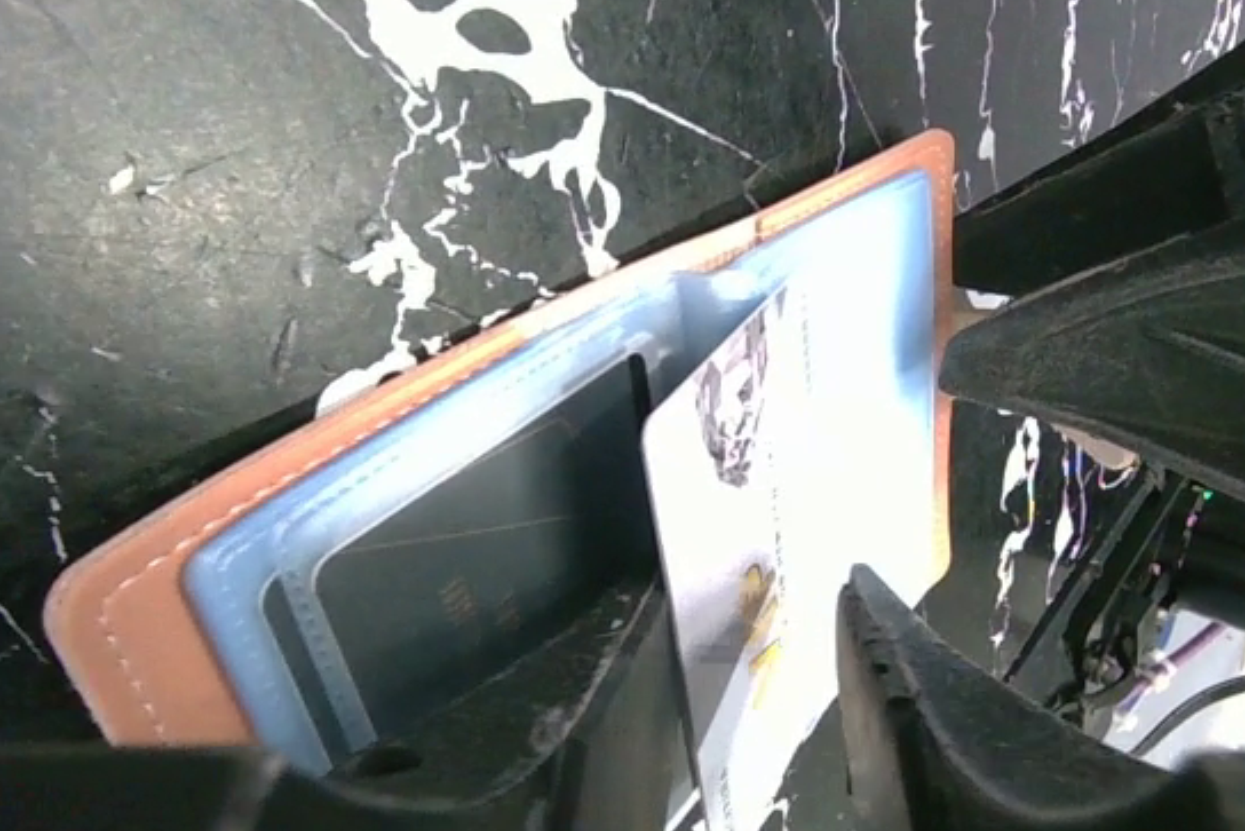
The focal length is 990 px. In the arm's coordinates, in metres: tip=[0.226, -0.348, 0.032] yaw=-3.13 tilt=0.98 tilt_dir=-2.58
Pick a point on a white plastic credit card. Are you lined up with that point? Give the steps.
White plastic credit card: at (728, 475)
Where the gripper would land, going straight down: (739, 575)
Gap right in the image ~ -0.002 m
Gap up in the image ~ 0.018 m
Image right, in the arm's axes = (cos(yaw), sin(yaw)) = (cos(-3.13), sin(-3.13)) = (-1.000, -0.012)
Image up, in the arm's axes = (-sin(yaw), cos(yaw)) = (0.012, -1.000)
Move = gap right * image right + gap up * image up = -0.002 * (-1.000, -0.012) + 0.018 * (0.012, -1.000) = (0.002, -0.018) m
Target = tip + move = (0.226, -0.348) + (0.002, -0.018) = (0.228, -0.366) m
Length of the move = sqrt(0.002**2 + (-0.018)**2) = 0.018 m
Lined up (within 0.02 m)? 0.018 < 0.02, so yes
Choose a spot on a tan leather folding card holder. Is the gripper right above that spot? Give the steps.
Tan leather folding card holder: at (159, 603)
Where the gripper would land, going straight down: (739, 575)
Gap right in the image ~ -0.073 m
Gap up in the image ~ 0.028 m (as if seen from straight overhead; perspective puts the point's pixel below the landing spot)
Image right, in the arm's axes = (cos(yaw), sin(yaw)) = (cos(-3.13), sin(-3.13)) = (-1.000, -0.012)
Image up, in the arm's axes = (-sin(yaw), cos(yaw)) = (0.012, -1.000)
Move = gap right * image right + gap up * image up = -0.073 * (-1.000, -0.012) + 0.028 * (0.012, -1.000) = (0.073, -0.027) m
Target = tip + move = (0.226, -0.348) + (0.073, -0.027) = (0.299, -0.375) m
Length of the move = sqrt(0.073**2 + (-0.027)**2) = 0.078 m
Lined up (within 0.02 m)? 0.078 >= 0.02, so no
